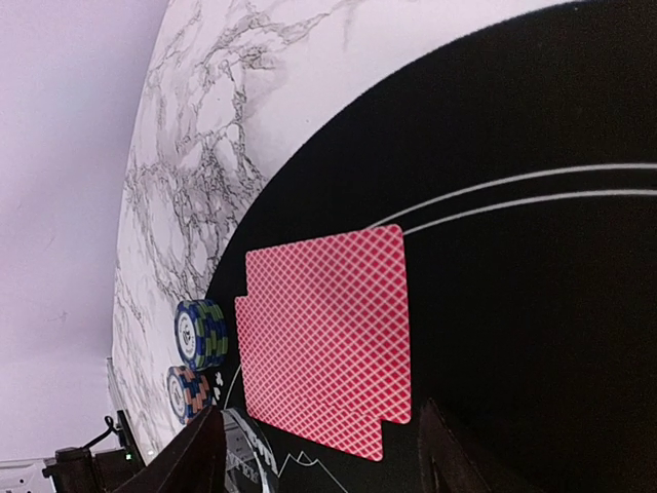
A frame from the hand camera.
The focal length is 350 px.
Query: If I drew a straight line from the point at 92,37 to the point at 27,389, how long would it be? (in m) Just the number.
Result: 0.623
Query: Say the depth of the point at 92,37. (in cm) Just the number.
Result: 34.5
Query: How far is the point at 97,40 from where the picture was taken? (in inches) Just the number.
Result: 13.8
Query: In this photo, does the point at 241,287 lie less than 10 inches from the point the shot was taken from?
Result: yes
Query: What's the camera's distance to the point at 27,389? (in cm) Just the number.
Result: 47.4
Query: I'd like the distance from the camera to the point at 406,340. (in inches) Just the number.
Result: 4.0
